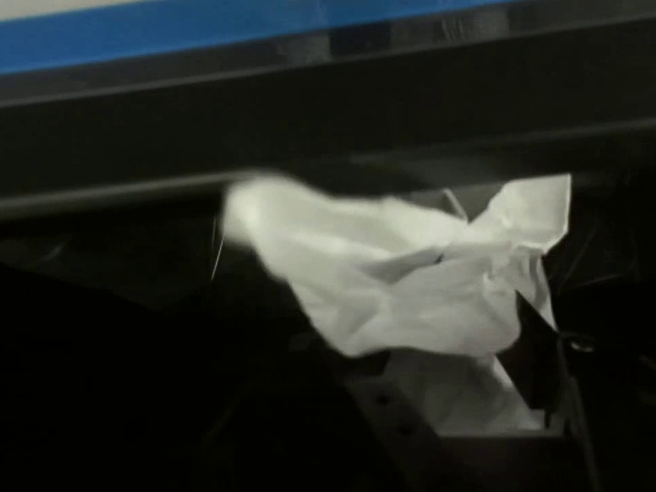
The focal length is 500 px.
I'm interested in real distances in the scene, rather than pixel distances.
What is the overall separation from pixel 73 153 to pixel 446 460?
8.0 centimetres

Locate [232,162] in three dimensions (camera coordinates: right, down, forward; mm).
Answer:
(-16, -14, 84)

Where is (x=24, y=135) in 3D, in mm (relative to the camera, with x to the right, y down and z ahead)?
(-53, -19, 89)

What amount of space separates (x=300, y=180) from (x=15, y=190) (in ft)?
0.161

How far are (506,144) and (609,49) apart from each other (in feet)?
0.073

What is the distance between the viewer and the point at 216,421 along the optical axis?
116 millimetres

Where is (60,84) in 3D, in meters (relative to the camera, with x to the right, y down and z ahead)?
(-0.047, -0.029, 0.090)

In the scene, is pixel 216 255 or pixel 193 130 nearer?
pixel 193 130

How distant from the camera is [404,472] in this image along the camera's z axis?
0.246 feet

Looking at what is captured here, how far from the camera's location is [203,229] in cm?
33.1

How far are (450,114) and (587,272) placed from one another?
41.3cm

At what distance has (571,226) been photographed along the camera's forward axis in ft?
1.427

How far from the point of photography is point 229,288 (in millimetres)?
388

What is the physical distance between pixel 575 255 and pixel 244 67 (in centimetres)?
42.1

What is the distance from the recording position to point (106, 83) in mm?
89

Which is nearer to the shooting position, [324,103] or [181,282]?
[324,103]

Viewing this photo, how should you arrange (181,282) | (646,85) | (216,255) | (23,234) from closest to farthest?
1. (646,85)
2. (23,234)
3. (181,282)
4. (216,255)

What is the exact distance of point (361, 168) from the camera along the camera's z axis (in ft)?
0.273

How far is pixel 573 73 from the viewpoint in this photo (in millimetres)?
79

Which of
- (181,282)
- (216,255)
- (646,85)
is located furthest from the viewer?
(216,255)

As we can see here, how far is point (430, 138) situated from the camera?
8.1cm

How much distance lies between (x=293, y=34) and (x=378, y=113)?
21 mm

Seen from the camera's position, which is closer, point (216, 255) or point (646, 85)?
point (646, 85)
